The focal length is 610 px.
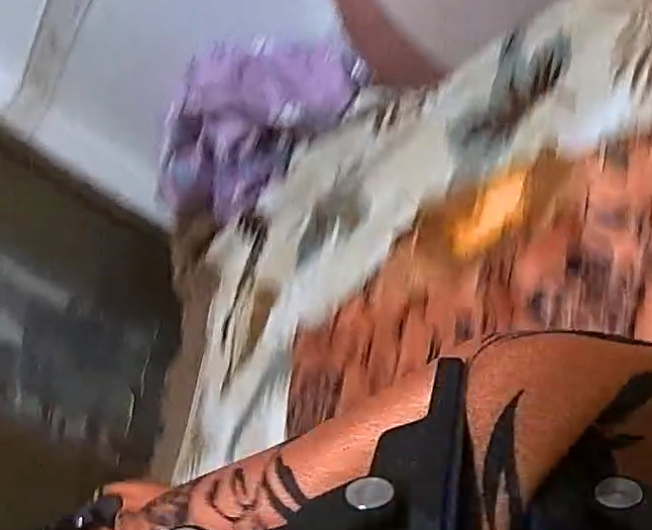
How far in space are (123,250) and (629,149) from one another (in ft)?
4.114

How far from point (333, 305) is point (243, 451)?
0.643ft

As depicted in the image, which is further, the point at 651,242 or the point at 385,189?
the point at 385,189

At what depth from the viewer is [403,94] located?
0.699 meters

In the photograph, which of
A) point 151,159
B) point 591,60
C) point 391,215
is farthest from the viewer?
point 151,159

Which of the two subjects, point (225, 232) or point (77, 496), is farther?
point (77, 496)

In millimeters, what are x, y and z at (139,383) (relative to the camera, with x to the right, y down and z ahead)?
(-428, 265, 1309)

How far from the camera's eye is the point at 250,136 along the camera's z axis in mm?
799

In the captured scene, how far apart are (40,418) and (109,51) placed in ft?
2.480

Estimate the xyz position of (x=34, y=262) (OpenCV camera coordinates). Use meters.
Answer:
(-0.664, 0.006, 1.259)

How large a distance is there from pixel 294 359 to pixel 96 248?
930mm

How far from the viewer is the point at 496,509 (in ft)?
0.263

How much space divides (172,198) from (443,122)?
19.08 inches

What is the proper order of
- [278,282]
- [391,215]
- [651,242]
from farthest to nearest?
[278,282]
[391,215]
[651,242]

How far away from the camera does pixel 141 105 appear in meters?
1.275

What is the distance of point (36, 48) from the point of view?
1201mm

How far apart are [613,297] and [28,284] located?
4.071 ft

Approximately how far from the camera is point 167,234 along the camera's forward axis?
1466mm

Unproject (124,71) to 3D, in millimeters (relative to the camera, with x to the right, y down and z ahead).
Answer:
(-448, -391, 1207)

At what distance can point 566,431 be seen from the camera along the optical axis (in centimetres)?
8.9

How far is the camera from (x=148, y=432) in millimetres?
1278

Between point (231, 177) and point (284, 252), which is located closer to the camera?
point (284, 252)

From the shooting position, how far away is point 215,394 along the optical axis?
0.797 m
